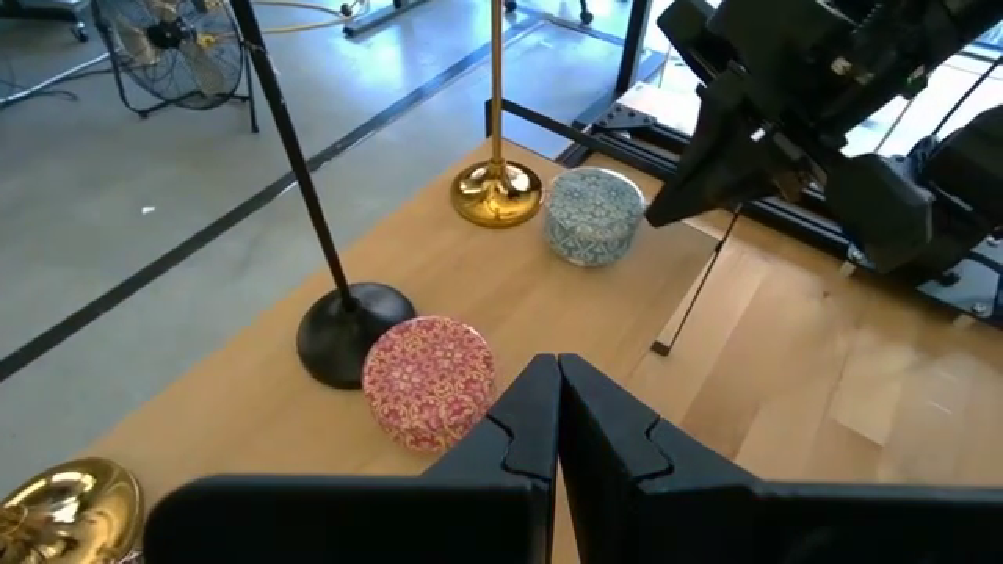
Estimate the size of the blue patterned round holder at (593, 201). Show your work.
Real size ≈ 6.5 cm
Edge pixels: (576, 264), (607, 171)
Apparent size = √((607 - 576)² + (264 - 171)²) = 98 px
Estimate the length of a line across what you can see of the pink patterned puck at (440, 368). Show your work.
Real size ≈ 6.1 cm
Edge pixels: (382, 427), (476, 333)
Apparent size = √((476 - 382)² + (427 - 333)²) = 133 px
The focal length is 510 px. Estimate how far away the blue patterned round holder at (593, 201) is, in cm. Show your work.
Distance = focal length × real size / apparent size = 510 × 6.5 / 98 = 33.8 cm
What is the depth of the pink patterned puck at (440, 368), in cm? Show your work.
Distance = focal length × real size / apparent size = 510 × 6.1 / 133 = 23.4 cm
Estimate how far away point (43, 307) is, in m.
1.471
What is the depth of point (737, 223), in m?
0.558
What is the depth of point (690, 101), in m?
0.701
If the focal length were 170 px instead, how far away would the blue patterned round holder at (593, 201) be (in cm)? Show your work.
Distance = focal length × real size / apparent size = 170 × 6.5 / 98 = 11.3 cm
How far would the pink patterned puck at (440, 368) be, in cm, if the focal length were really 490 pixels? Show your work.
Distance = focal length × real size / apparent size = 490 × 6.1 / 133 = 22.5 cm
